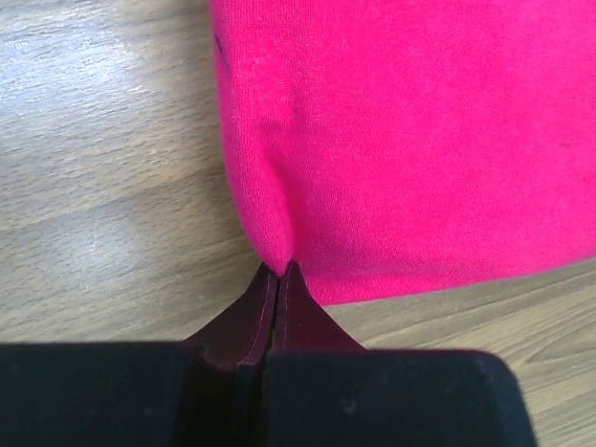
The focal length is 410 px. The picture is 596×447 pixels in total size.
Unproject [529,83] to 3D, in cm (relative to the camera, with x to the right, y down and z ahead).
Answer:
(8.4, -5.1, 14.7)

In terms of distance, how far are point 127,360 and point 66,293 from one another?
0.417ft

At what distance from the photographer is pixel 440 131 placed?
14.7cm

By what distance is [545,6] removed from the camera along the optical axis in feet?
0.452

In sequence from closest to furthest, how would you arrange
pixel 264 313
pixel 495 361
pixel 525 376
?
pixel 495 361, pixel 264 313, pixel 525 376

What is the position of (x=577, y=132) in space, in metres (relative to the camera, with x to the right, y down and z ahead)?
(0.111, -0.036, 0.160)

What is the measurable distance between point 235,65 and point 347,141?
0.044 m

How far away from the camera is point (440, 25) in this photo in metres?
0.132

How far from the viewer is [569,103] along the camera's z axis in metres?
0.155

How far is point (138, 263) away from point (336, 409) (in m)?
0.127

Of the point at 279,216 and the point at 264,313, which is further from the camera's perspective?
the point at 279,216

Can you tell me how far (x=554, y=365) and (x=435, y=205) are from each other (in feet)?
0.455

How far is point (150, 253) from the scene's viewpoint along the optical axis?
0.469ft

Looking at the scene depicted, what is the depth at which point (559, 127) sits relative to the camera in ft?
0.517

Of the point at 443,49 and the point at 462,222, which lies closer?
the point at 443,49

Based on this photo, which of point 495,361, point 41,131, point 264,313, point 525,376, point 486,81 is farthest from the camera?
point 525,376

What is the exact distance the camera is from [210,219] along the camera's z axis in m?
0.143

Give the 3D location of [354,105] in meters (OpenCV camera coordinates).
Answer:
(0.019, -0.040, 0.137)

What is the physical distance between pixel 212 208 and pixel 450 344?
0.435ft

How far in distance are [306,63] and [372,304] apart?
101 millimetres

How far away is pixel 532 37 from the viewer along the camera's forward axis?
0.463 ft

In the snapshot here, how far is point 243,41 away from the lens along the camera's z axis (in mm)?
123
